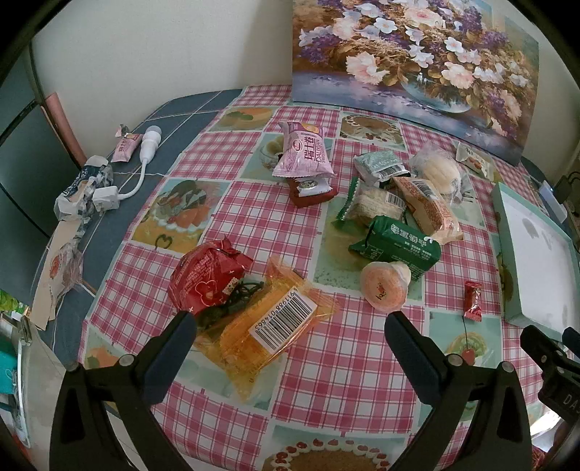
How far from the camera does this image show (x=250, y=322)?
0.146 m

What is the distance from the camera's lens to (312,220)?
9.63 inches

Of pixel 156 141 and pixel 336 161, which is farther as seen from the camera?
pixel 156 141

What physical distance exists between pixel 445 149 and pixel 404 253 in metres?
0.303

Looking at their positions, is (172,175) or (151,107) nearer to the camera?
(172,175)

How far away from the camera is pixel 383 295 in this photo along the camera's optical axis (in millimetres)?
175

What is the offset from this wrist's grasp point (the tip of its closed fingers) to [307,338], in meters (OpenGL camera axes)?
(0.017, -0.043, -0.050)

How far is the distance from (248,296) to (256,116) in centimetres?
35.3

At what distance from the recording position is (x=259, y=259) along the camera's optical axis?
0.732 feet

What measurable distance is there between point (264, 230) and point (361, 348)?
0.155 m

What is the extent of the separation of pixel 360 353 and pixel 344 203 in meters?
0.167

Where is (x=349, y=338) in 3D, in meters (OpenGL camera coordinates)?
(0.053, -0.078, -0.178)

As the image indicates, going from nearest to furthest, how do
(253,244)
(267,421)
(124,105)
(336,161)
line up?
(267,421)
(253,244)
(336,161)
(124,105)

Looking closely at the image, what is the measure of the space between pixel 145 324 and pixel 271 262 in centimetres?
15.2

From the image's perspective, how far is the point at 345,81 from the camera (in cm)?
34.8

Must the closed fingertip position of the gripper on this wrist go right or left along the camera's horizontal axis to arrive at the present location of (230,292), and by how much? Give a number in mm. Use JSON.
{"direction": "left", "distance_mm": 52}

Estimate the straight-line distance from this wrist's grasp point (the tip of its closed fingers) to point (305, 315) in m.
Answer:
0.033

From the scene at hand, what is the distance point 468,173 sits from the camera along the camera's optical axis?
11.08 inches

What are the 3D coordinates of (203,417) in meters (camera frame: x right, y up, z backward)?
(-0.074, -0.146, -0.141)

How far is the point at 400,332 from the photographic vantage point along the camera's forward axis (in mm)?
85

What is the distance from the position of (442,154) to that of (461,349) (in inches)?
9.87

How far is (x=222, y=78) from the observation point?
473mm

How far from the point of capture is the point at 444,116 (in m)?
0.322

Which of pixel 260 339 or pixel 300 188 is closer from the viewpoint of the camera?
pixel 260 339

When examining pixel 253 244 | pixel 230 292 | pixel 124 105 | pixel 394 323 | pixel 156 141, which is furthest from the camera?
pixel 124 105

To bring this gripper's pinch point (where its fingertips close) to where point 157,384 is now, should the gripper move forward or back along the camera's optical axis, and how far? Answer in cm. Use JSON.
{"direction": "back", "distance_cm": 7.1}

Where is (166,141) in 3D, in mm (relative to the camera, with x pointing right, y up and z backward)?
(-255, 223, -371)
